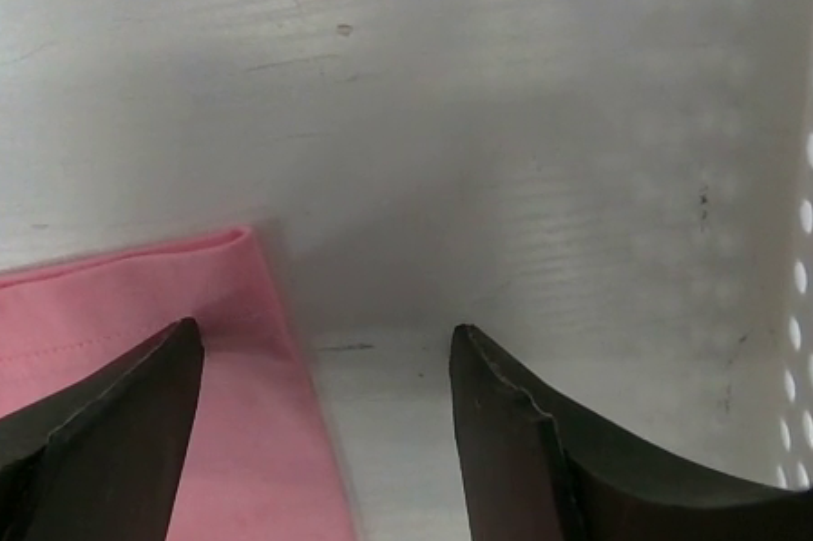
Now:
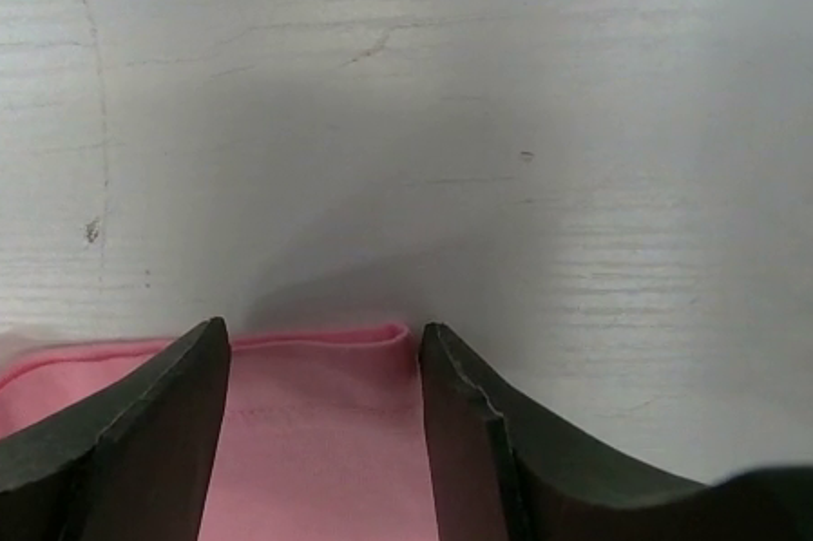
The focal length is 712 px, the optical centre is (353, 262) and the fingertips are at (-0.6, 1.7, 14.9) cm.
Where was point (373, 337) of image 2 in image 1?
[214, 242]
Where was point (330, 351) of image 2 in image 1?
[172, 263]
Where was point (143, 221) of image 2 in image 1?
out of view
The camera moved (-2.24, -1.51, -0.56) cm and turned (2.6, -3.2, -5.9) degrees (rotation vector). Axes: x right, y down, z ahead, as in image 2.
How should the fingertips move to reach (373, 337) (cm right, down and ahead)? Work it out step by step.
Same point in image 1: (214, 242)
Lens distortion: small
Without the rotation = (214, 242) rotated by (-2.6, 3.2, 5.9) degrees = (256, 262)
Disparity in x = 256 - 373 = -117 px
Pixels from centre = 256 - 353 = -97 px
Depth = (focal length · move right - pixels from centre · move ahead) / disparity = (712 · (-2.24) - (-97) · (-0.56)) / (-117) = (-1594.88 - 54.32) / (-117) = -1649.2 / (-117) = 14.1 cm
Right of the camera = (x - centre x) · depth / focal length = (373 - 353) · 14.1 / 712 = 0.4 cm
Down from the camera = (y - centre y) · depth / focal length = (337 - 262) · 14.1 / 712 = 1.5 cm
From the fingertips = (right, down, depth) - fingertips = (0.4, 1.5, 14.1) - (-0.6, 1.7, 14.9) = (1.0, -0.2, -0.8) cm
Between the fingers? yes
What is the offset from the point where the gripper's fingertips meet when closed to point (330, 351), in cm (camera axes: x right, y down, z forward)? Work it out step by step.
Same point in image 1: (172, 263)
Lens distortion: small
Without the rotation = (172, 263) rotated by (-2.6, 3.2, 5.9) degrees = (213, 279)
Disparity in x = 213 - 330 = -117 px
Pixels from centre = 213 - 353 = -140 px
Depth = (focal length · move right - pixels from centre · move ahead) / disparity = (712 · (-2.24) - (-140) · (-0.56)) / (-117) = (-1594.88 - 78.4) / (-117) = -1673.28 / (-117) = 14.3 cm
Right of the camera = (x - centre x) · depth / focal length = (330 - 353) · 14.3 / 712 = -0.5 cm
Down from the camera = (y - centre y) · depth / focal length = (351 - 262) · 14.3 / 712 = 1.8 cm
From the fingertips = (right, down, depth) - fingertips = (-0.5, 1.8, 14.3) - (-0.6, 1.7, 14.9) = (0.1, 0.1, -0.6) cm
Between the fingers? yes
